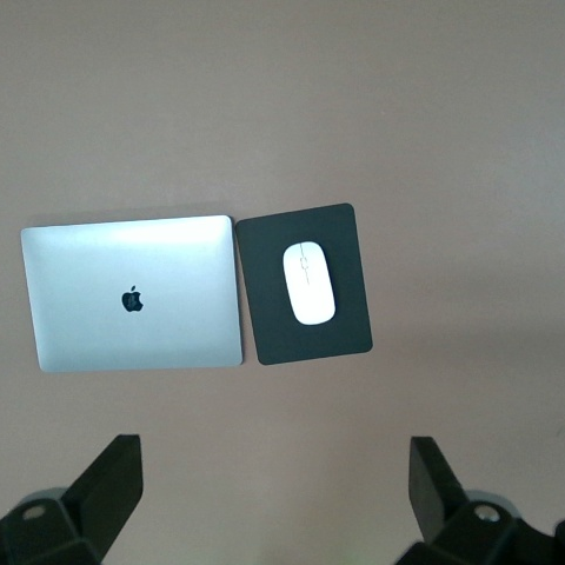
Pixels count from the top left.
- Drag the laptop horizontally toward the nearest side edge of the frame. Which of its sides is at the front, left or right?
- Left.
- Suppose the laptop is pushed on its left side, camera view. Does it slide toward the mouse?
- Yes.
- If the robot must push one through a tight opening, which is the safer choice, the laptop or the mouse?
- The mouse.
